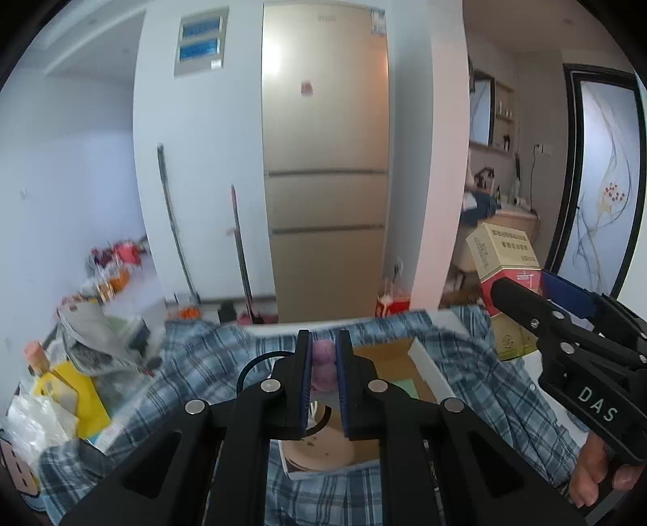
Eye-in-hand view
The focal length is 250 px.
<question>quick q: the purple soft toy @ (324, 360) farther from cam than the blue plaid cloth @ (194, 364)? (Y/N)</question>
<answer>N</answer>
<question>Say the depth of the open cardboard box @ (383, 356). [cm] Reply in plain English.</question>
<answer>Looking through the camera, the open cardboard box @ (383, 356) is about 39.8 centimeters away.</answer>
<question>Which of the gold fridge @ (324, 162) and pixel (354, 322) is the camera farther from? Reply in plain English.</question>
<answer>Between the gold fridge @ (324, 162) and pixel (354, 322), the object deeper in the scene is the gold fridge @ (324, 162).</answer>
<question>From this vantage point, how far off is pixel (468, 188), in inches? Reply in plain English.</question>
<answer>From the lens, pixel (468, 188) is about 46.1 inches away.</answer>
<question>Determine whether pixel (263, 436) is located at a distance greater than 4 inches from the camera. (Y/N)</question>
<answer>N</answer>
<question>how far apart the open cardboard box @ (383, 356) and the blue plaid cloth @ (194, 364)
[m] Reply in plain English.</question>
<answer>Taking depth into account, the open cardboard box @ (383, 356) and the blue plaid cloth @ (194, 364) are 0.320 meters apart.</answer>
